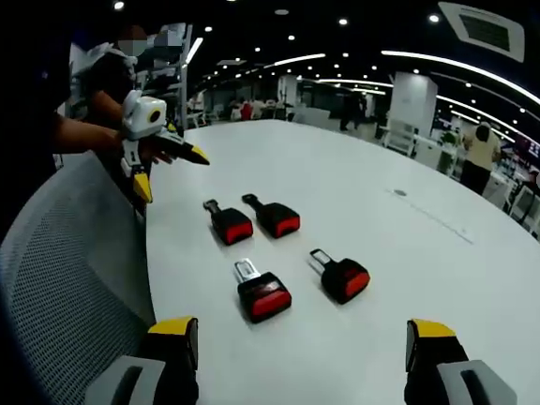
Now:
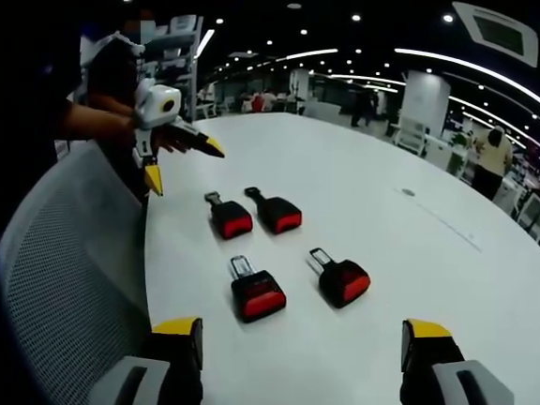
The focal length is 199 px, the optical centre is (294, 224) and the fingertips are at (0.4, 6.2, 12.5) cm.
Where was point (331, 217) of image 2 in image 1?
[327, 220]
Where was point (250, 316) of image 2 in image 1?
[258, 316]
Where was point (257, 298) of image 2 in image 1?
[264, 299]
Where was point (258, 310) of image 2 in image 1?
[265, 310]
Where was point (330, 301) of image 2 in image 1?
[333, 298]
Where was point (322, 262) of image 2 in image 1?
[322, 262]
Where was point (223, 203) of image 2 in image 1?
[223, 211]
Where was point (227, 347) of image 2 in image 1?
[234, 349]
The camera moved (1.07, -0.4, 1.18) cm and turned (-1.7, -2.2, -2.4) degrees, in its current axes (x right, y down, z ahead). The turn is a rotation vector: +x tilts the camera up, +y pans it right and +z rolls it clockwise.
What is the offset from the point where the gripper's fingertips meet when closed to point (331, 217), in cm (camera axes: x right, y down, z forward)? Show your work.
In image 1: (327, 220)
Lens distortion: small
Without the rotation = (327, 220) rotated by (1.7, 2.2, 2.4) degrees = (335, 216)
Parallax in x = 335 - 331 = 4 px, too small to triangulate
Depth by eye ≈ 36.3 cm
Right of the camera = (x - centre x) · depth / focal length = (331 - 294) · 36.3 / 199 = 6.7 cm
Down from the camera = (y - centre y) · depth / focal length = (217 - 224) · 36.3 / 199 = -1.3 cm
Offset = (right, down, depth) - fingertips = (6.7, -1.3, 36.3) - (0.4, 6.2, 12.5) = (6.3, -7.5, 23.8) cm
Would closing now pinch that exact spot? no
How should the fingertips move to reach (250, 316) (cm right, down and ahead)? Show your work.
In image 1: (258, 316)
Lens distortion: small
Without the rotation = (258, 316) rotated by (1.7, 2.2, 2.4) degrees = (263, 307)
Parallax in x = 263 - 250 = 13 px
Pixels from centre = 263 - 294 = -31 px
Depth = (focal length · move right - pixels from centre · move ahead) / parallax = (199 · 1.07 - (-31) · 1.18) / 13 = (212.93 - (-36.58)) / 13 = 249.51 / 13 = 19.2 cm
Right of the camera ≈ -4.6 cm
Down from the camera ≈ 9.8 cm
Offset = (right, down, depth) - fingertips = (-4.6, 9.8, 19.2) - (0.4, 6.2, 12.5) = (-5.0, 3.6, 6.7) cm
Would closing now pinch that exact spot? no
